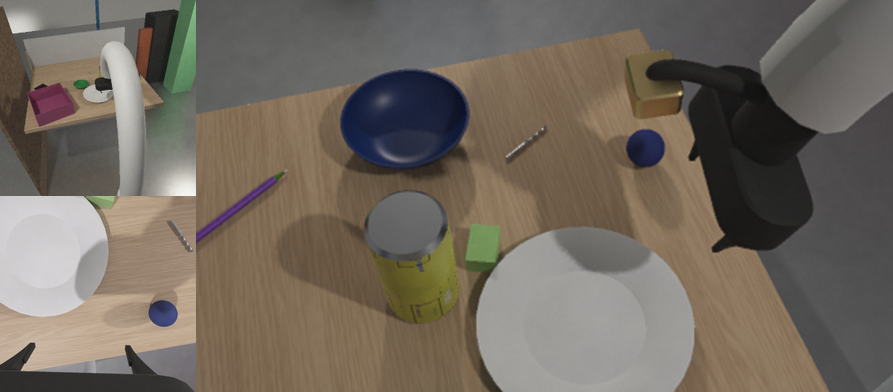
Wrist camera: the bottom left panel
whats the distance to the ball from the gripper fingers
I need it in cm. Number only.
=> 12.5
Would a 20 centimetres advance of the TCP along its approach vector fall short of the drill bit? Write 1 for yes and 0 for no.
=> 0
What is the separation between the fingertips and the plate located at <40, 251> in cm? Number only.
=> 15.3
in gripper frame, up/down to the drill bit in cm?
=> up by 10.3
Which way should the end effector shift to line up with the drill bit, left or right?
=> right
